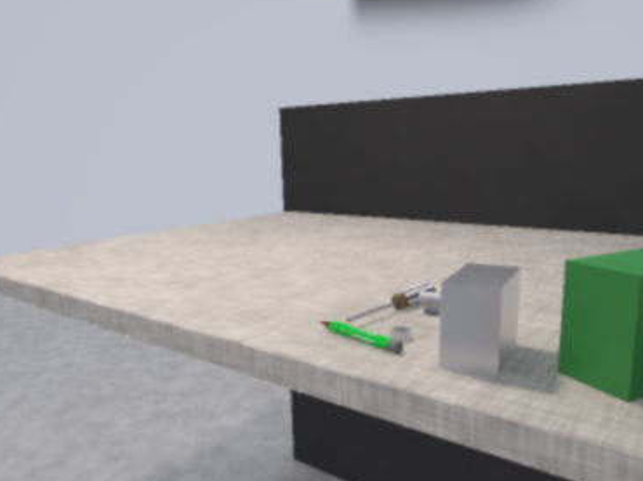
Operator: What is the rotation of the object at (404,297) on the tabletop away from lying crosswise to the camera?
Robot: About 46 deg.
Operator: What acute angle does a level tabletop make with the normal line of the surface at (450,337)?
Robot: About 0 deg.
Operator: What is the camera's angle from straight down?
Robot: About 81 deg.
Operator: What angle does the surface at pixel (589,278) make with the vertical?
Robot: About 0 deg.
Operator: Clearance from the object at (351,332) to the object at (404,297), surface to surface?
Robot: About 0.8 cm.
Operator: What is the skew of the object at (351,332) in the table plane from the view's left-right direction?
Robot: About 49 deg.
